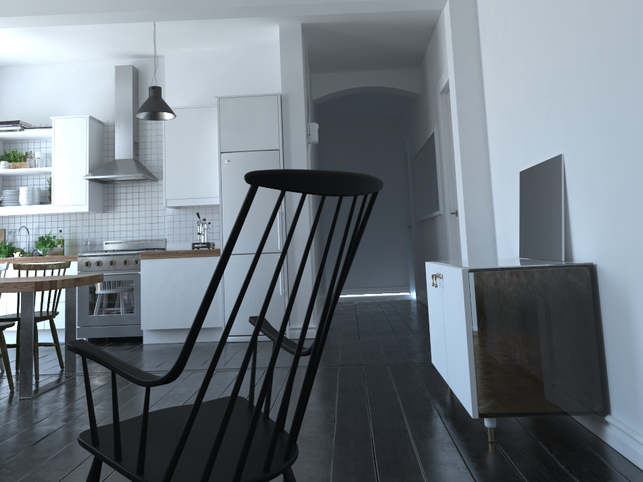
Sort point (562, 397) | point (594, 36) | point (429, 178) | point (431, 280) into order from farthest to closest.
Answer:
point (562, 397), point (429, 178), point (431, 280), point (594, 36)

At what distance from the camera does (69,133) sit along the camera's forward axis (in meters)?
6.29

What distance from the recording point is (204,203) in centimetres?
607

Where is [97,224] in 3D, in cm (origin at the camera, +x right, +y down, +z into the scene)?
(-251, -18, 665)

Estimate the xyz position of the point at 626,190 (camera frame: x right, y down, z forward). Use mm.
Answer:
(1129, -189, 2216)

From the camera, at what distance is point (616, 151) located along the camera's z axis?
7.43 ft

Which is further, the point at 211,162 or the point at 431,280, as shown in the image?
the point at 211,162

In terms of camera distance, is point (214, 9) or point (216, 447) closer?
point (216, 447)

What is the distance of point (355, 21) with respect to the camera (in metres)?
5.81

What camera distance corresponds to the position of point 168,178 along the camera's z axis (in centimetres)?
609

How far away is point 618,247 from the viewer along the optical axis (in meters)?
2.33

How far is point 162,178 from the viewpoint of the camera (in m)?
6.62

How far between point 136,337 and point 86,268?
90 cm

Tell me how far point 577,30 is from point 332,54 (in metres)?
4.60

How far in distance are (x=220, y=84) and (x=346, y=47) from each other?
1.49 metres

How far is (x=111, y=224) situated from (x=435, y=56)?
402 centimetres

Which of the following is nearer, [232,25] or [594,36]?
[594,36]

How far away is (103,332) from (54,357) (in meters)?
0.72

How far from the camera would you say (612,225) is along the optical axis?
7.75 feet

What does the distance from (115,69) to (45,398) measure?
3.98m

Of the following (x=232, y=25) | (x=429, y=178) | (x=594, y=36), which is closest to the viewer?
(x=594, y=36)

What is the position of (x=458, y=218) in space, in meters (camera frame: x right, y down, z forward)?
(1.34, -0.22, 5.86)

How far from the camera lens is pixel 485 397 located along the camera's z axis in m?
7.54
